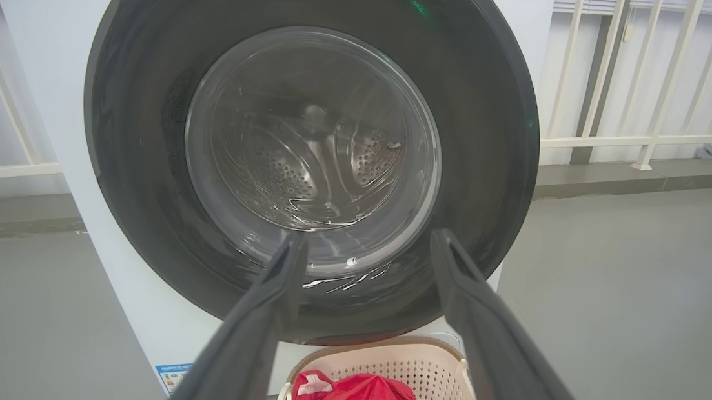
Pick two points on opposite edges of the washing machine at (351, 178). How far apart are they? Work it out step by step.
Actual span ≈ 52.9 cm
Edge pixels: (66, 178), (534, 178)
Span in the image = 534 − 66 = 468 px
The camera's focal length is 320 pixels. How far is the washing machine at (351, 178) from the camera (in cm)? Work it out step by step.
Depth = focal length × actual span / span in the image = 320 × 52.9 / 468 = 36.2 cm
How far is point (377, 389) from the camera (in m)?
0.437
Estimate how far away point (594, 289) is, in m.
0.833
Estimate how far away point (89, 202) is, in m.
0.370
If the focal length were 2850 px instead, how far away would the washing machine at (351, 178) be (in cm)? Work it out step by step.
Depth = focal length × actual span / span in the image = 2850 × 52.9 / 468 = 322.1 cm
